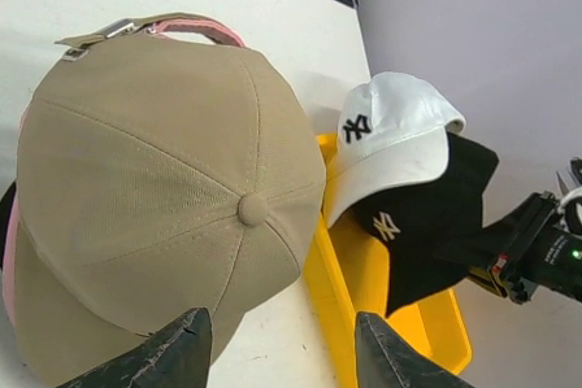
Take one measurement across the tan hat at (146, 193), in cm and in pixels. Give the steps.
Physical size ≈ 17.7 cm
Opposite edges: (20, 213), (323, 166)
Apparent size = √((323 − 20)² + (213 − 166)²) = 307 px
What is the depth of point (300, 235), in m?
0.298
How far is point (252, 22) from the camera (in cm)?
65.0
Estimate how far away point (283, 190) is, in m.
0.270
